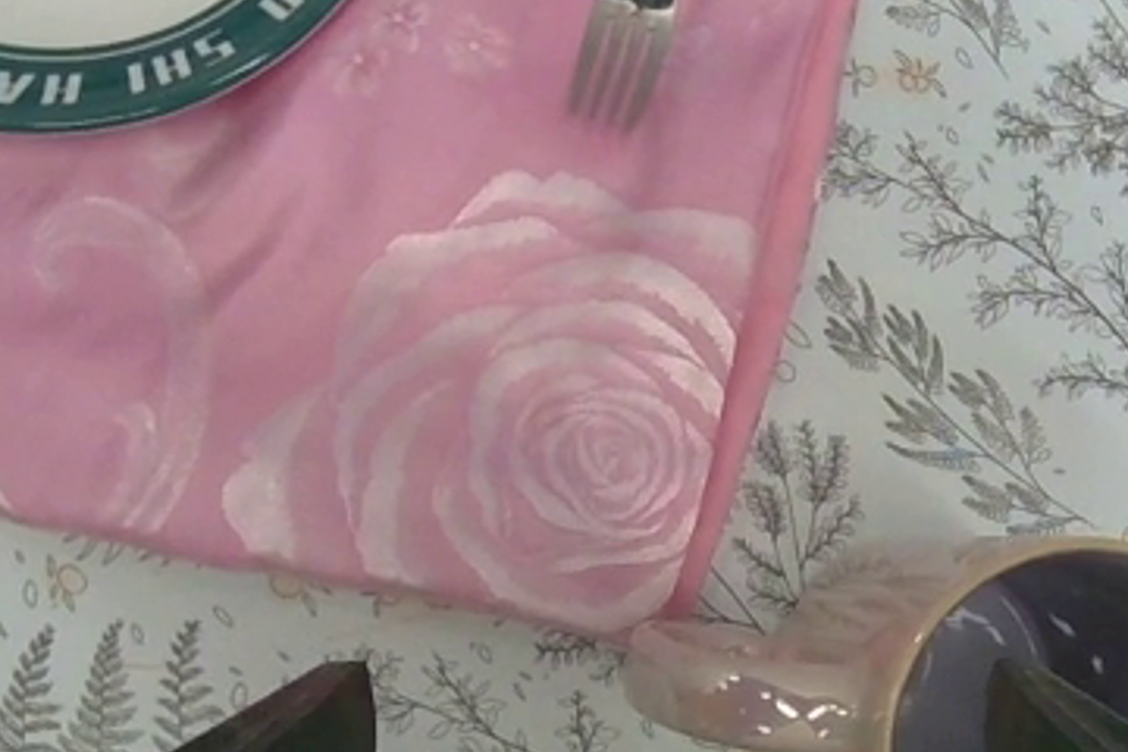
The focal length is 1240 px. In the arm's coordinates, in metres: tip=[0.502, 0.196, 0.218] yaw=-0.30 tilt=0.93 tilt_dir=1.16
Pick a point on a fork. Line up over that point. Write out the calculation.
Fork: at (628, 39)
Spot straight below the gripper: (587, 637)
Error right in the image ≈ 0.011 m
Error up in the image ≈ 0.166 m
Image right, in the arm's axes = (cos(yaw), sin(yaw)) = (cos(-0.30), sin(-0.30)) = (0.955, -0.296)
Image up, in the arm's axes = (-sin(yaw), cos(yaw)) = (0.296, 0.955)
Move = error right · image right + error up · image up = 0.011 · (0.955, -0.296) + 0.166 · (0.296, 0.955) = (0.060, 0.155) m
Goal = tip + move = (0.502, 0.196) + (0.060, 0.155) = (0.562, 0.351) m
Distance to move = √(0.060² + 0.155²) = 0.166 m
Lined up to begin with (within 0.02 m)? 0.166 ≥ 0.02, so no
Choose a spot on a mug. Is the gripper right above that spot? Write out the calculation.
Mug: at (863, 690)
Spot straight below the gripper: (587, 637)
Error right in the image ≈ 0.050 m
Error up in the image ≈ -0.009 m
Image right, in the arm's axes = (cos(yaw), sin(yaw)) = (cos(-0.30), sin(-0.30)) = (0.955, -0.296)
Image up, in the arm's axes = (-sin(yaw), cos(yaw)) = (0.296, 0.955)
Move = error right · image right + error up · image up = 0.050 · (0.955, -0.296) + (-0.009) · (0.296, 0.955) = (0.045, -0.023) m
Goal = tip + move = (0.502, 0.196) + (0.045, -0.023) = (0.547, 0.173) m
Distance to move = √(0.045² + (-0.023)²) = 0.051 m
Lined up (within 0.02 m)? 0.051 ≥ 0.02, so no
